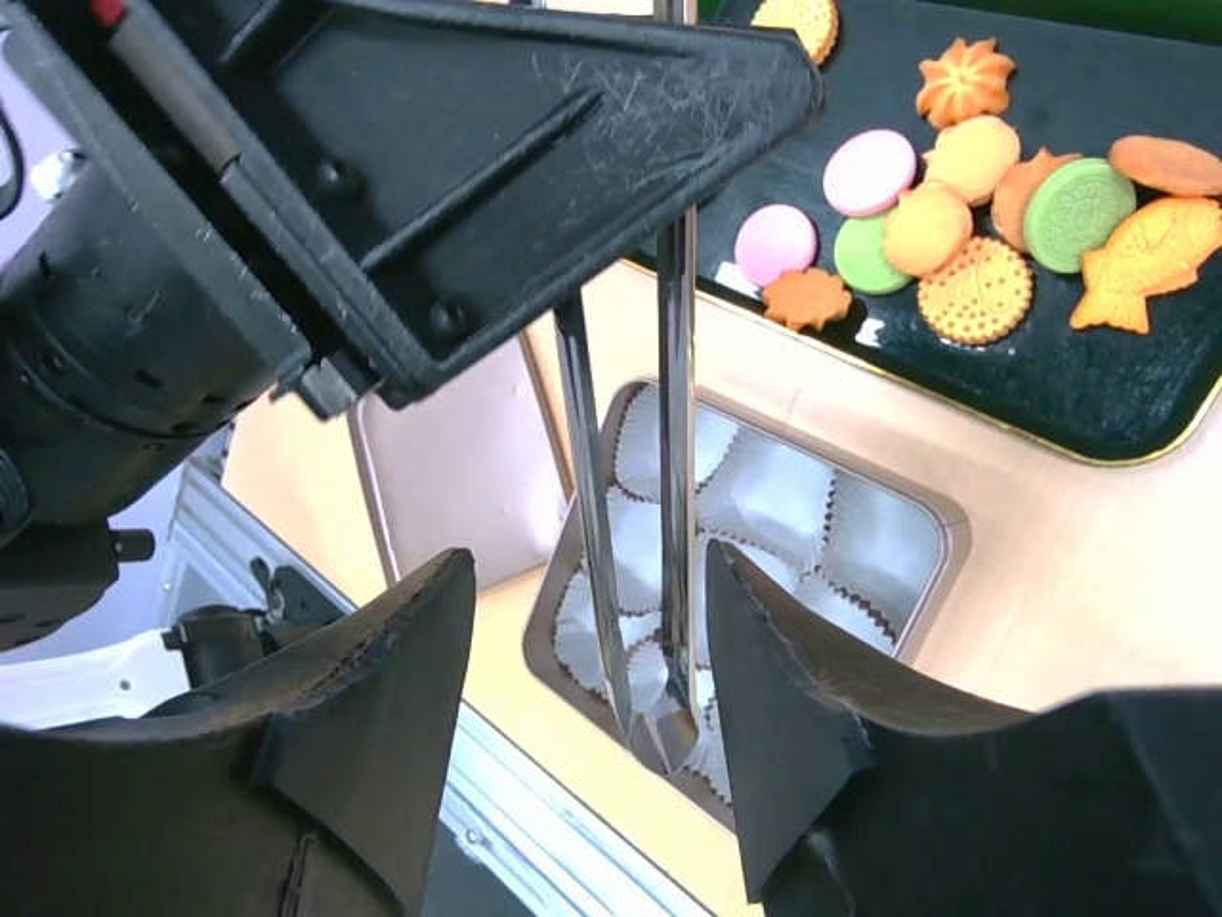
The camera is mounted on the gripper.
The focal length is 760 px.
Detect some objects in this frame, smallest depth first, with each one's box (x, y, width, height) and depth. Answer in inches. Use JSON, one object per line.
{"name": "brown oval cookie", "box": [1107, 136, 115, 61], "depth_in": 11.3}
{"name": "orange fish-shaped cracker", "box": [1069, 197, 153, 137], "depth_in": 11.4}
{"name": "green round cookie", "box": [1023, 159, 113, 114], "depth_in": 11.9}
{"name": "brown oval cookie", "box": [991, 147, 90, 105], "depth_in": 12.4}
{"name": "black serving tray", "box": [699, 0, 523, 464], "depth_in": 12.5}
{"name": "beige rectangular tray", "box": [523, 380, 447, 449], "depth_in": 12.7}
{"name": "light orange round cookie", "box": [924, 115, 98, 91], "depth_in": 13.0}
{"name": "light orange round cookie", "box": [882, 181, 90, 96], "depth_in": 13.1}
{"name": "light orange round cookie", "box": [918, 237, 115, 109], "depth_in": 13.2}
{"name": "orange flower-shaped cookie", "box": [916, 38, 100, 92], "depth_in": 13.3}
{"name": "pink round cookie", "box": [823, 130, 93, 88], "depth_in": 14.3}
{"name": "gray compartment tray", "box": [523, 380, 447, 447], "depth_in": 14.4}
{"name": "green round cookie", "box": [832, 214, 79, 82], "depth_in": 14.6}
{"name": "orange flower-shaped cookie", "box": [762, 267, 90, 64], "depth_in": 14.6}
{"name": "pink round cookie", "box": [735, 204, 82, 83], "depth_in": 15.6}
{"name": "beige rectangular tray", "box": [349, 338, 218, 252], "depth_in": 20.9}

